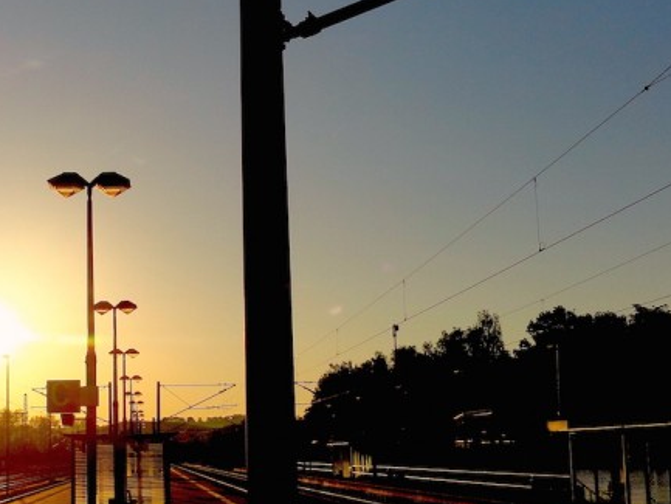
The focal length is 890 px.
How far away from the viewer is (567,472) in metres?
35.8

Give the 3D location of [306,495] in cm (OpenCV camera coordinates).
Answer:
(-171, 1398, 5049)

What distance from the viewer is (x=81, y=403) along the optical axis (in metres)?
17.2

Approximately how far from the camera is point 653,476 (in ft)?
94.1

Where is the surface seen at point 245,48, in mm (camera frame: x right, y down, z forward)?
(-359, -783, 3521)

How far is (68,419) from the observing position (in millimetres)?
23939

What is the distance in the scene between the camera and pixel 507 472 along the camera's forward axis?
42.5m

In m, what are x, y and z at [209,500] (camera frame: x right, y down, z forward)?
(-5.77, 11.45, 39.95)

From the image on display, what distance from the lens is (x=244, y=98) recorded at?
346cm

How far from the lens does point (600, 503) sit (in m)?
31.1

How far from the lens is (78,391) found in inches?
673

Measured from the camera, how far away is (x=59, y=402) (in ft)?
56.4
